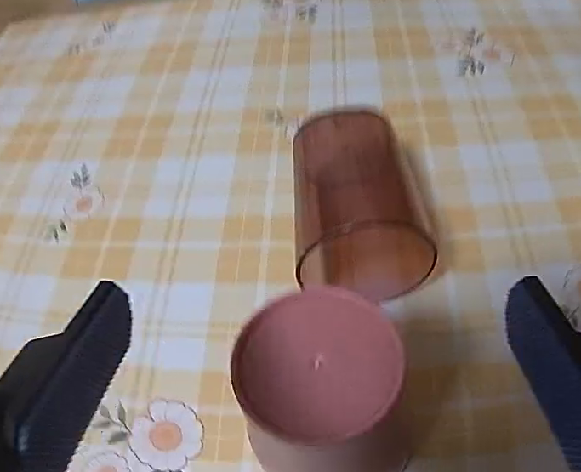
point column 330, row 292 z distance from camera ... 17 cm
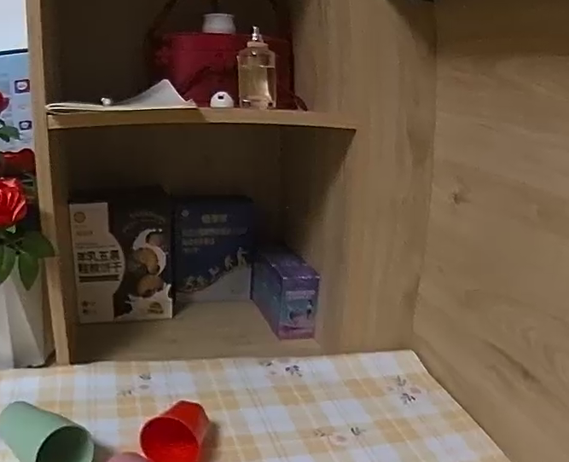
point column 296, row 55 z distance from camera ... 91 cm
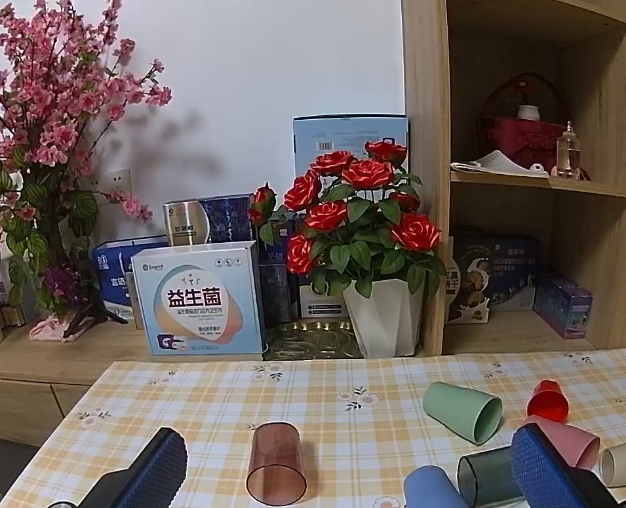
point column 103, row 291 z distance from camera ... 106 cm
